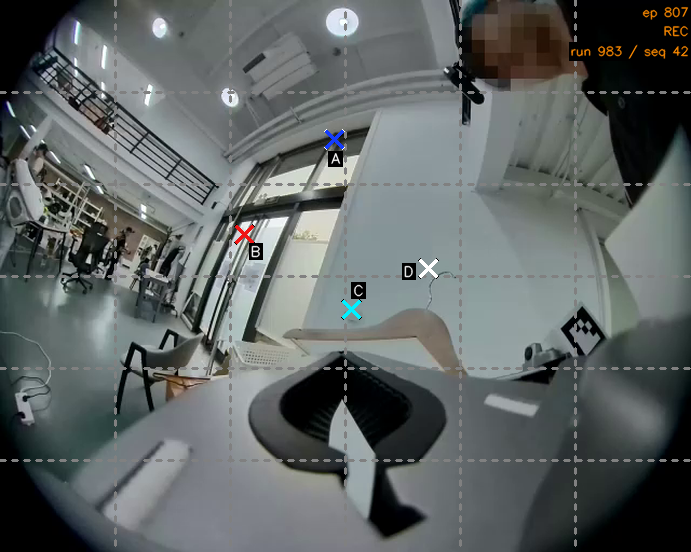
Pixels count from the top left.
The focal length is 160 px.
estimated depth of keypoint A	2.84 meters
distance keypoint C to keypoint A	3.52 meters
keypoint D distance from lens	1.00 meters
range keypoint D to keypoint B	3.04 meters
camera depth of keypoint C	1.12 meters
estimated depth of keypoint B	2.73 meters
